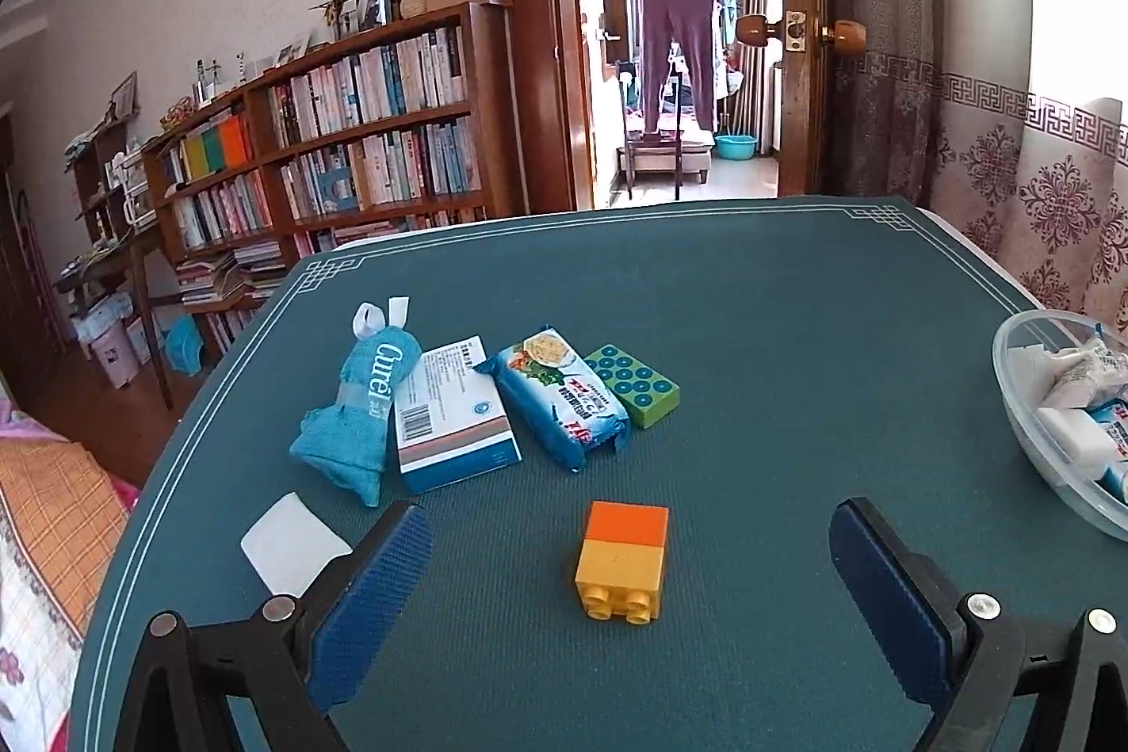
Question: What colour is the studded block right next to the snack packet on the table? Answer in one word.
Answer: Green

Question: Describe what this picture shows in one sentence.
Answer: A two-fingered gripper reaches over a dark green tabletop holding toy blocks, a snack packet, a box and a tied blue cloth bundle, with bookshelves and an open doorway behind.

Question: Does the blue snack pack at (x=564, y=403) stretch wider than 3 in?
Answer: nope

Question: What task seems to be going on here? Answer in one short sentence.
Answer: The gripper seems to be about to pick up the orange and yellow block.

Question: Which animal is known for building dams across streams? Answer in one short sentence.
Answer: Beavers are known for building dams across streams.

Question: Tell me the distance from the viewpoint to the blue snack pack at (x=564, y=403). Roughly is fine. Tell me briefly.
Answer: The blue snack pack at (x=564, y=403) lies at roughly 10 in from the camera.

